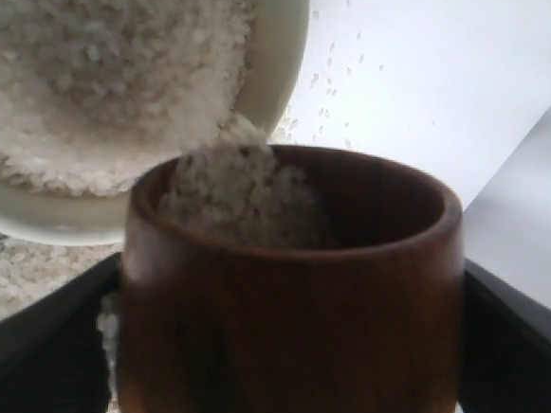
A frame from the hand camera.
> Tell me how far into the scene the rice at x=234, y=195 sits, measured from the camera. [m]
Around 0.121 m
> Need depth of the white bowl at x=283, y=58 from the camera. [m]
Around 0.180 m
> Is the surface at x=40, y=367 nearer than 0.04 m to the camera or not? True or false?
False
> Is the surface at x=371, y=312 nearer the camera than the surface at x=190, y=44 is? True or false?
True
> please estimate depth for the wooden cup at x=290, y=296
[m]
Around 0.069 m
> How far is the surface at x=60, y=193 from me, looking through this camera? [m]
Around 0.152 m
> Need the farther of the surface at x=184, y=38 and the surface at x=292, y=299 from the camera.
The surface at x=184, y=38
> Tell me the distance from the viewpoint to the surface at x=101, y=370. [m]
Around 0.095 m
